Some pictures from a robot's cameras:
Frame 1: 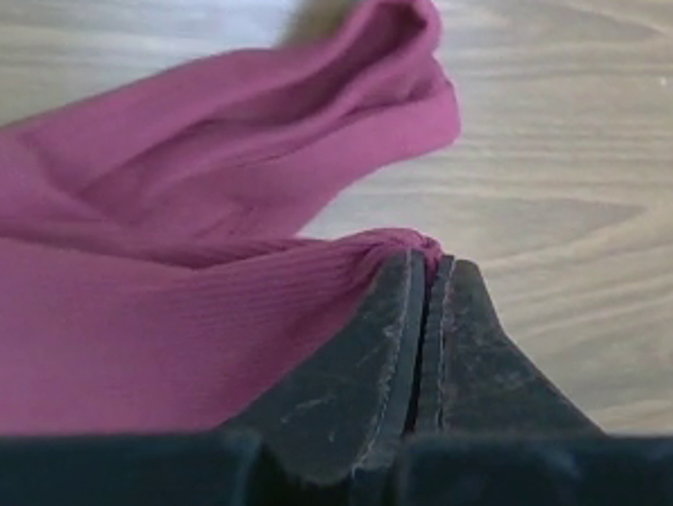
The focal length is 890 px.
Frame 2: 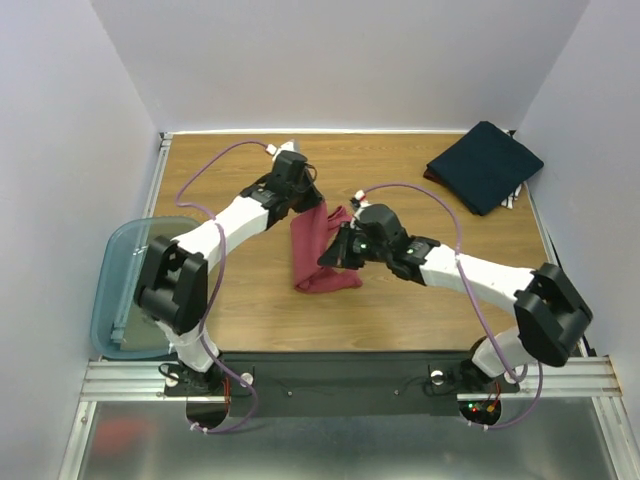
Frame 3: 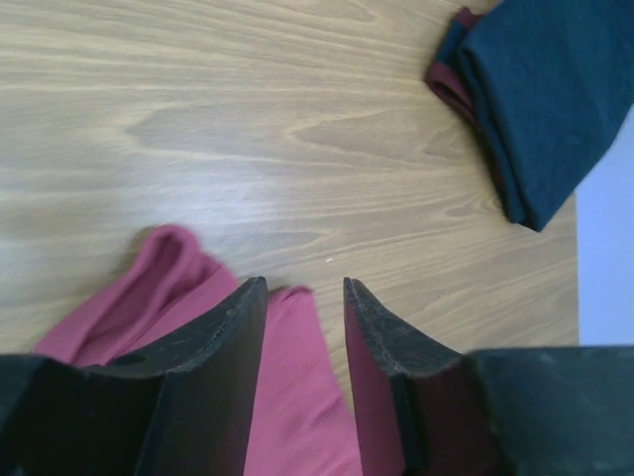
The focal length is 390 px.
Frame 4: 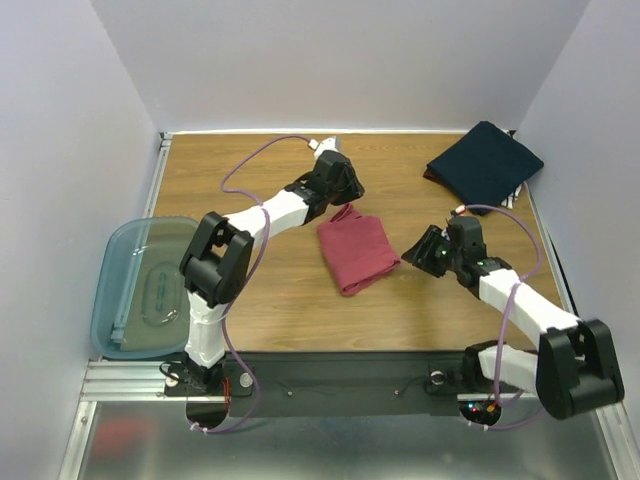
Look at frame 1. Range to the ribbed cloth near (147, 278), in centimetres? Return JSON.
{"value_cm": 22.3}

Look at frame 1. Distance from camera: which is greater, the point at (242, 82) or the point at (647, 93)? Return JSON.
{"value": "point at (647, 93)"}

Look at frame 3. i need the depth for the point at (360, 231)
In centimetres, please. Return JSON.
{"value_cm": 30.6}

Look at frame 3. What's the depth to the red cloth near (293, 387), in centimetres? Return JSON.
{"value_cm": 27.0}

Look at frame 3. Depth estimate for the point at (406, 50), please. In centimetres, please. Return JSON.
{"value_cm": 32.9}

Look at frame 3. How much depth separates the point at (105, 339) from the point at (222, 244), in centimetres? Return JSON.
{"value_cm": 4.6}

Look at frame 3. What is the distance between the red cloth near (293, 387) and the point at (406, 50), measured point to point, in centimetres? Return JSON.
{"value_cm": 28.7}

